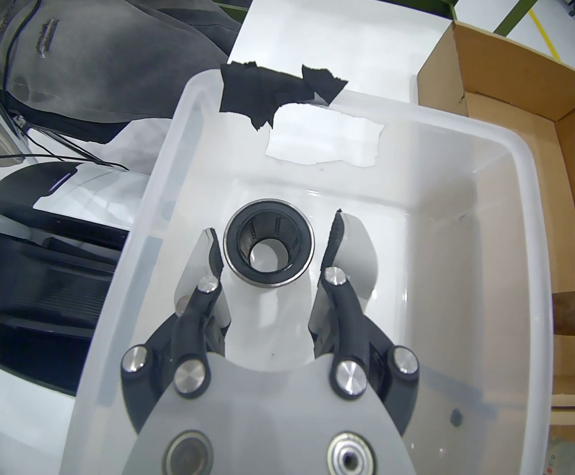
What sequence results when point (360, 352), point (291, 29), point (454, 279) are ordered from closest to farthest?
point (360, 352) → point (454, 279) → point (291, 29)

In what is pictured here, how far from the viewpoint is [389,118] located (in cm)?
11.8

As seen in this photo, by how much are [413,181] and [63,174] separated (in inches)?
26.29

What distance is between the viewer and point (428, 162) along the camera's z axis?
0.143 m

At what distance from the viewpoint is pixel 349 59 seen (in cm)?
25.9

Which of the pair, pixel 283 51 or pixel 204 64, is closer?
pixel 283 51

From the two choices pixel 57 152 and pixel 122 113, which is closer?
pixel 122 113

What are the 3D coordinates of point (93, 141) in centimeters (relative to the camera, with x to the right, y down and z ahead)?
(-35.8, -16.6, 39.2)

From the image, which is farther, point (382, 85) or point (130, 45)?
point (130, 45)

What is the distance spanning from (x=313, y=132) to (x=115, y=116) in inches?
14.43

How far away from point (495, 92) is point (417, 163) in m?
0.228

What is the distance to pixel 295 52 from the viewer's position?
260 millimetres

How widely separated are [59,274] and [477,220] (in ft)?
2.271

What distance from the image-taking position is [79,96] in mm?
316

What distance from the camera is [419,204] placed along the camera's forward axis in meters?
0.189

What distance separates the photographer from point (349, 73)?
25.3 cm

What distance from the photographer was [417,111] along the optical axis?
0.113 metres

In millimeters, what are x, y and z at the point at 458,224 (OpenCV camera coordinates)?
(127, -2, 146)

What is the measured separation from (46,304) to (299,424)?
0.641 metres

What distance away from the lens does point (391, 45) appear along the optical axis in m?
0.270

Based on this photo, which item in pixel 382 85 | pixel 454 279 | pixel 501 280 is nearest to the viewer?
pixel 501 280

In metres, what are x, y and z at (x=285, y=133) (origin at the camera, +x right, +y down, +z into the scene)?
(0.004, -0.082, 0.185)

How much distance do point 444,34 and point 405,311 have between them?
0.279 meters
